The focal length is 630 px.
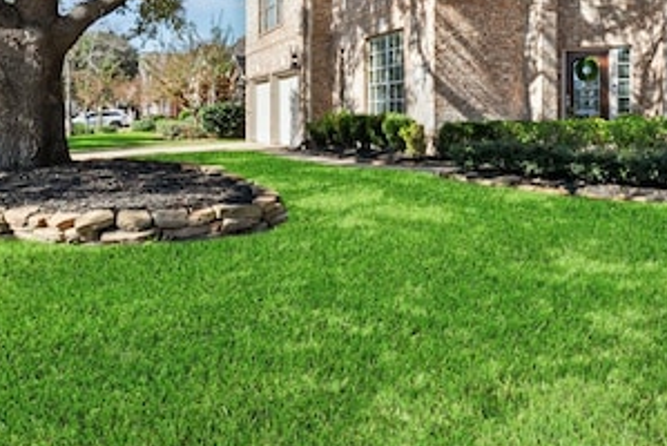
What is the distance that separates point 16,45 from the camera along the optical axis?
889 centimetres

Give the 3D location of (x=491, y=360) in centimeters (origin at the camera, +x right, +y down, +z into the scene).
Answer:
(87, 73, 343)

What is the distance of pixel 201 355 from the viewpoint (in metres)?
3.71

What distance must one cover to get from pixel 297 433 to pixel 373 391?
1.56 feet

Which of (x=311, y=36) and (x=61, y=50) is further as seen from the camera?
(x=311, y=36)

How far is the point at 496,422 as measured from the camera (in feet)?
9.25

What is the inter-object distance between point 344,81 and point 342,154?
3098mm

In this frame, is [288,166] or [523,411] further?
[288,166]

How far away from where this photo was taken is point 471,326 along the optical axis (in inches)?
154

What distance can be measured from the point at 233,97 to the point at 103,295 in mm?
29812

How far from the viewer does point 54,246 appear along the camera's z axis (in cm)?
621

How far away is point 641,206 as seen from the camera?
721 cm

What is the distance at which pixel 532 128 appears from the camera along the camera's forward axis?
35.1 feet

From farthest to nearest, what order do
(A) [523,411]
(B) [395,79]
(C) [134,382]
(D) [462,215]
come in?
(B) [395,79], (D) [462,215], (C) [134,382], (A) [523,411]

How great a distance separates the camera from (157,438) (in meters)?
2.90

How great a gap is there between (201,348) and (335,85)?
1472 cm

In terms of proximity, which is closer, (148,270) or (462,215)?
(148,270)

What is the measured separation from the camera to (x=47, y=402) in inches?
130

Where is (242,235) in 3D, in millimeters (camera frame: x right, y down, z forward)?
(-852, 82, 6480)

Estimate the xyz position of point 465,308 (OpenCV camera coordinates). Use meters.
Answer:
(0.90, 0.56, 4.22)

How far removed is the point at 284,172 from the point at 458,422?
8.45 m

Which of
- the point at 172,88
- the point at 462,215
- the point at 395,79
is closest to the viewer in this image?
the point at 462,215

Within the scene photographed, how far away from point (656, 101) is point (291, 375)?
34.6 ft
